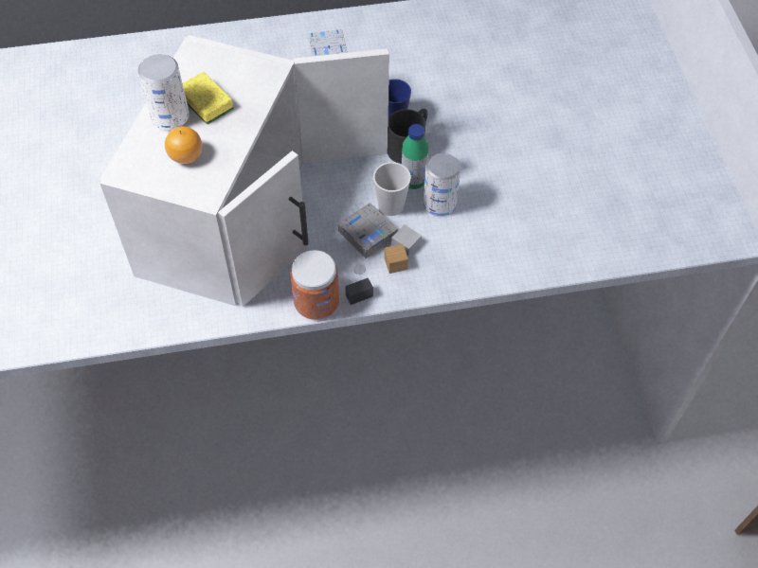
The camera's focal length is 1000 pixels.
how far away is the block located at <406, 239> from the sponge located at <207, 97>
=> Around 0.46 m
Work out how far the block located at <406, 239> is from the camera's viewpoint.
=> Around 1.93 m
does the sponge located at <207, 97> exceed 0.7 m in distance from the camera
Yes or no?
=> Yes
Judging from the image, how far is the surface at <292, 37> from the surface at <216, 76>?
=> Around 0.50 m
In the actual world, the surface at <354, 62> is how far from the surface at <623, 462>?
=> Around 1.40 m
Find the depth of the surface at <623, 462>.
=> Around 2.66 m
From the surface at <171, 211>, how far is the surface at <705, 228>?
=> Around 1.03 m
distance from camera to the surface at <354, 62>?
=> Around 1.83 m
